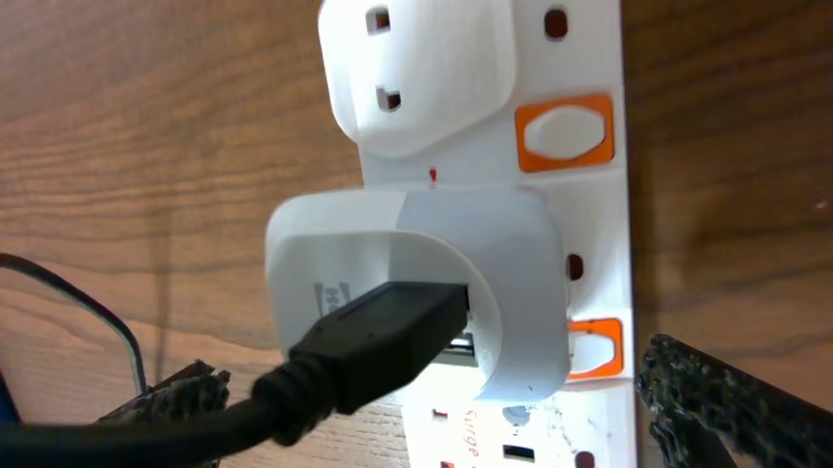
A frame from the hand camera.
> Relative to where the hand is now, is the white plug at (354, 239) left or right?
left
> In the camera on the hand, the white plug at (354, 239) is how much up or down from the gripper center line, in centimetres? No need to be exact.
up 4 centimetres
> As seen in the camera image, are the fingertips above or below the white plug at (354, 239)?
below
